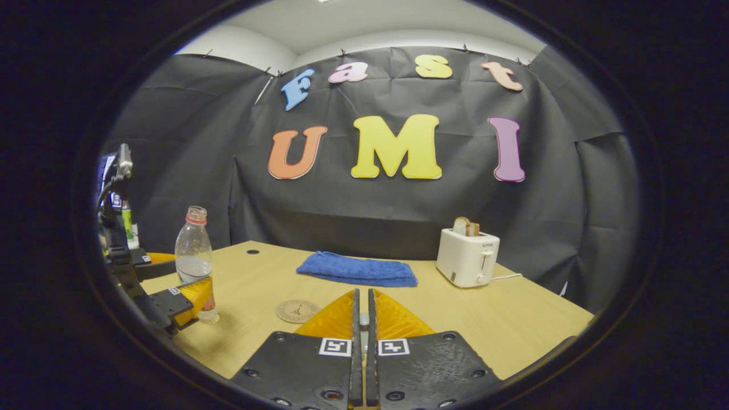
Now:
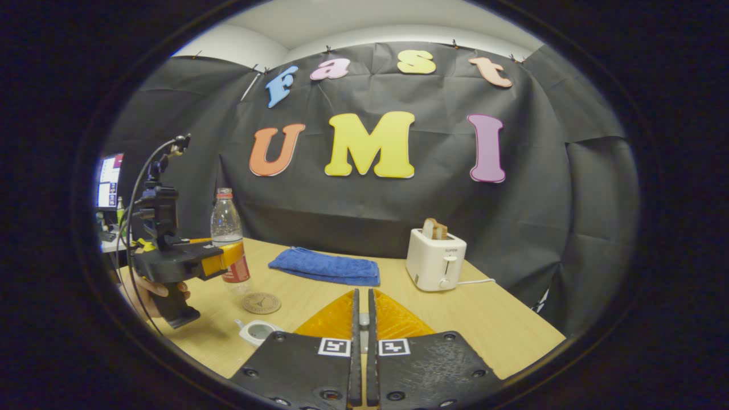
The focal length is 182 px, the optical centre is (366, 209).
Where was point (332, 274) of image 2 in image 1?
[369, 276]
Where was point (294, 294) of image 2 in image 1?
[332, 298]
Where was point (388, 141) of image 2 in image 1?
[414, 143]
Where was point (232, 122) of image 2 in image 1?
[247, 125]
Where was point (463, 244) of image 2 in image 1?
[497, 239]
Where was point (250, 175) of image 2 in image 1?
[270, 178]
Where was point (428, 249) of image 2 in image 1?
[465, 244]
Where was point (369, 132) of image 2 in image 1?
[395, 134]
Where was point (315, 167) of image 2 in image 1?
[341, 170]
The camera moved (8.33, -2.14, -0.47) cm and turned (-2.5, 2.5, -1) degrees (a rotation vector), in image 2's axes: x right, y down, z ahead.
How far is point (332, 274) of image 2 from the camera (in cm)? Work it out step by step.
Match in image 1: (369, 276)
Lens distortion: too large to triangulate
Depth by eye ≈ 51.1 cm
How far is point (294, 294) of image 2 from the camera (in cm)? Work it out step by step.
Match in image 1: (332, 298)
Lens distortion: too large to triangulate
Depth by eye ≈ 40.1 cm
